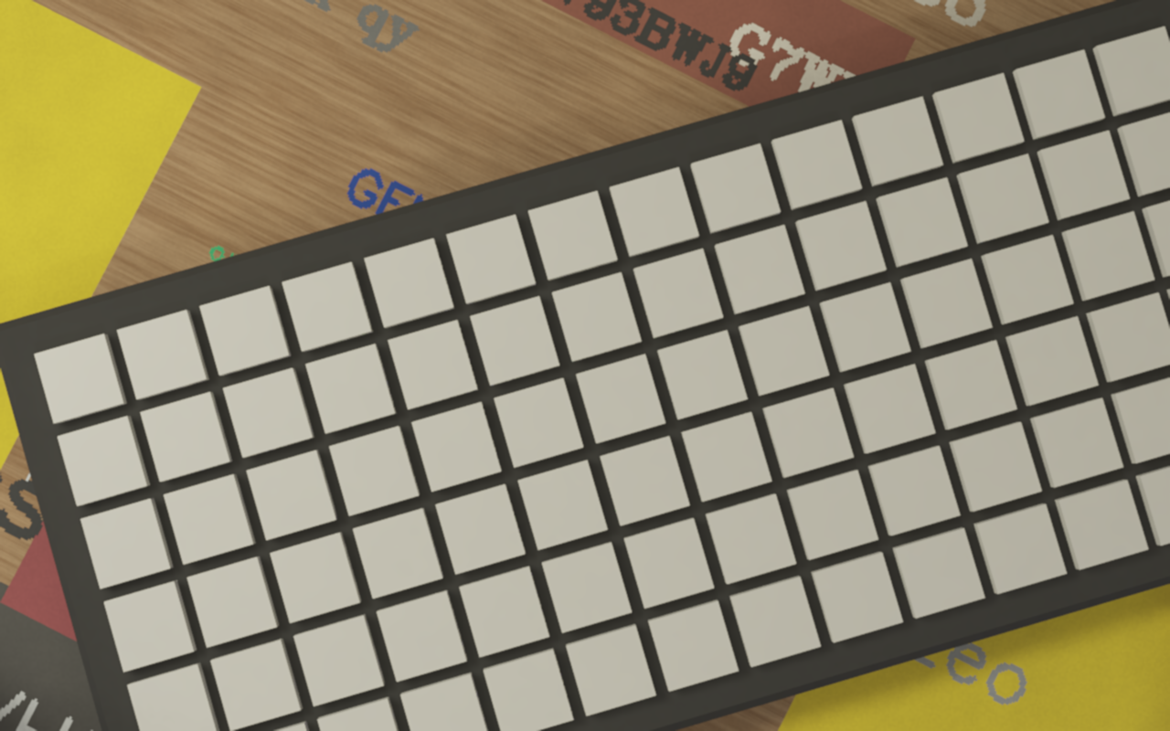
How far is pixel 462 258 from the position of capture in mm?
398

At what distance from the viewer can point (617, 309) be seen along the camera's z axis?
1.304 ft

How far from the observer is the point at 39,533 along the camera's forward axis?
0.41 meters

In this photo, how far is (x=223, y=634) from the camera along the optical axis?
0.39 meters

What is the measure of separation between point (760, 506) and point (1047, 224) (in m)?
0.09

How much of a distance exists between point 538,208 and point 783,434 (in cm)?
7.4

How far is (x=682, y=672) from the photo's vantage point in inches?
15.52

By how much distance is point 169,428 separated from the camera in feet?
1.30

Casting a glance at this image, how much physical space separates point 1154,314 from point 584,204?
0.425 ft

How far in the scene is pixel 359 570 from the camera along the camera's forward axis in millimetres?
398

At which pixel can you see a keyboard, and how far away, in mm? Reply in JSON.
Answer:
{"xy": [638, 414], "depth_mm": 397}

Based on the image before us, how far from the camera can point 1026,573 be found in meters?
0.40

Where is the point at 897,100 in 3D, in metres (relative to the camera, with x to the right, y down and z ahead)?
(0.070, -0.060, 0.403)

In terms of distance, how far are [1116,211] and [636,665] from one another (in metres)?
0.15

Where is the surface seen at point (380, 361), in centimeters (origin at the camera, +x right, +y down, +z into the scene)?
(-4.6, -0.1, 39.8)
